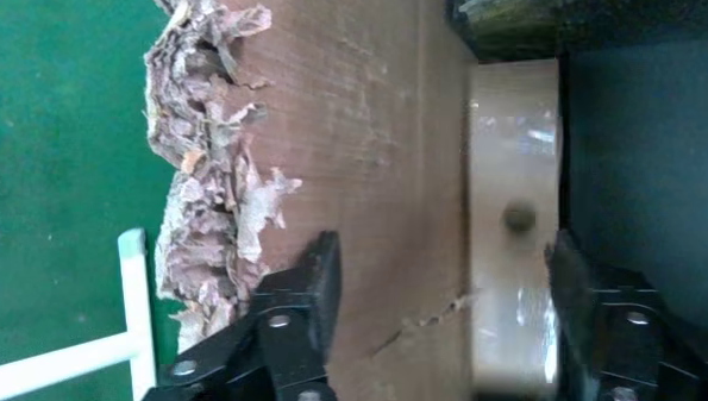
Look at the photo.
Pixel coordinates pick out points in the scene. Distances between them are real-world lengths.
est. distance pixel (x=33, y=211) to pixel (x=105, y=294):
0.093 meters.
est. distance pixel (x=99, y=364) to pixel (x=601, y=108):
0.423 meters.
est. distance pixel (x=618, y=171) to pixel (x=513, y=175):
0.058 meters.
farther from lens, pixel (x=99, y=364) or pixel (x=513, y=175):
Pixel (x=99, y=364).
pixel (x=105, y=294) observed depth:
0.427 meters.
pixel (x=601, y=108) range from camera:
0.280 meters.
